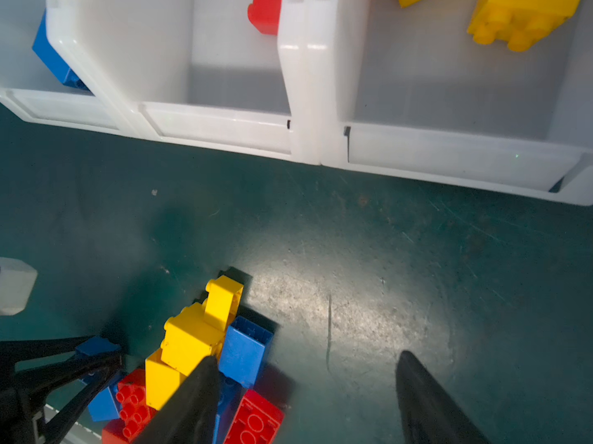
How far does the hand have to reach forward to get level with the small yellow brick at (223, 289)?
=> Approx. 96mm.
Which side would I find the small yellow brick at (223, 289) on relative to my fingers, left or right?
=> Left.
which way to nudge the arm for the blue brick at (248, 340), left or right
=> Left.
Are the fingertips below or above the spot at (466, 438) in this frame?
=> Above.
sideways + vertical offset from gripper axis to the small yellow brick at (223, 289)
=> Left 54mm / down 49mm.
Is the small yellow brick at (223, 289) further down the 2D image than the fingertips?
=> No.
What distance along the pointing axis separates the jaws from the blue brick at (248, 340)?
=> Approx. 79mm.
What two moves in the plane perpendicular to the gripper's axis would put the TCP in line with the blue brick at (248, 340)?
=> Left 36mm / down 79mm.
